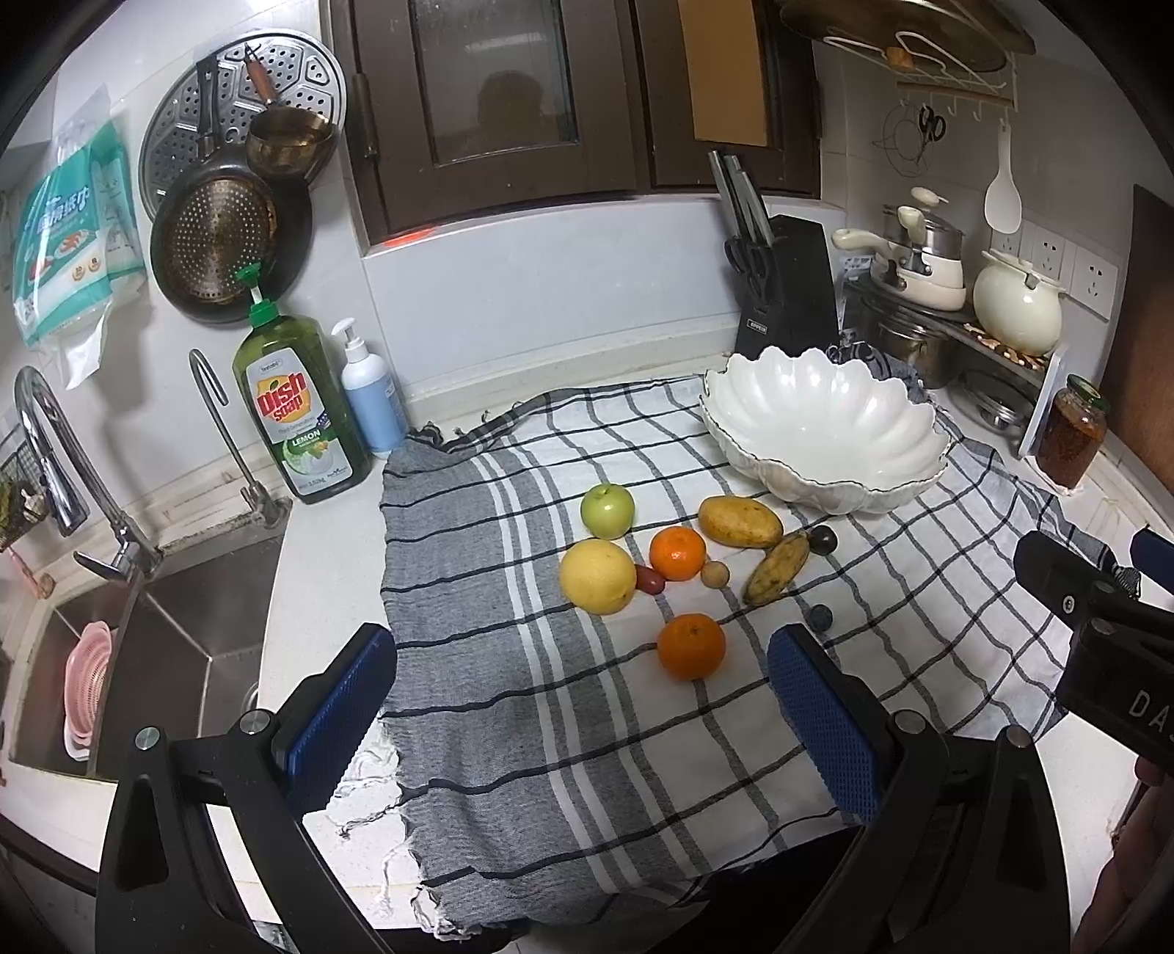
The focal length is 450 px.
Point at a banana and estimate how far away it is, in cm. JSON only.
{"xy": [777, 567], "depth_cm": 33.0}
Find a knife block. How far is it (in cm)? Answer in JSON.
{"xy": [789, 287], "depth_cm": 51.6}
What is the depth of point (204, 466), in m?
0.508
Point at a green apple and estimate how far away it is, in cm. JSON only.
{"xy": [606, 511], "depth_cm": 38.4}
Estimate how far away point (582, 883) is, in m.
0.195
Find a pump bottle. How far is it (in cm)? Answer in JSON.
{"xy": [370, 397], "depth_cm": 48.8}
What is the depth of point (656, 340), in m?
0.637
